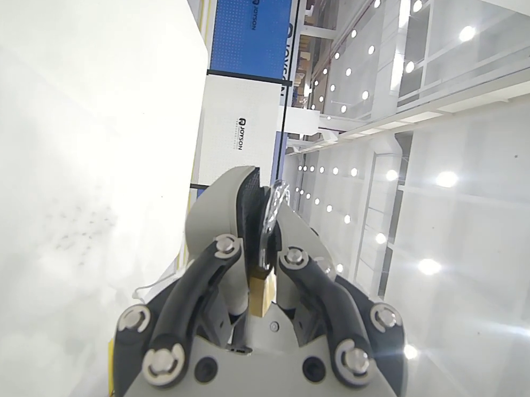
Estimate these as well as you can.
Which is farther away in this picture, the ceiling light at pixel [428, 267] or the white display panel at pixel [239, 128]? the ceiling light
